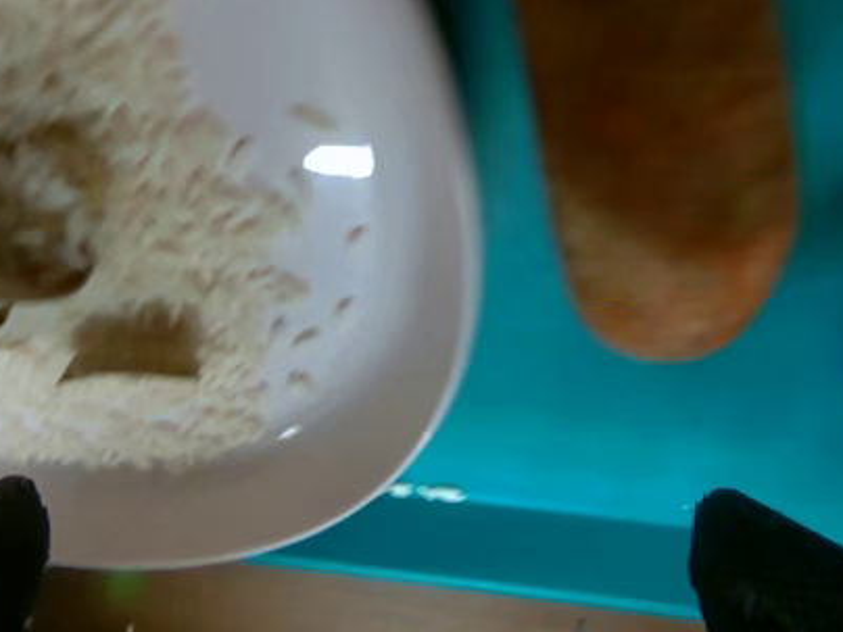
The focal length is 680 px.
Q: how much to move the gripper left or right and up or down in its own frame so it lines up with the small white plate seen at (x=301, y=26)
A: left by 8 millimetres, up by 63 millimetres
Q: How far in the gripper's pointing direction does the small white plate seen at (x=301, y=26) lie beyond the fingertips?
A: 21 millimetres
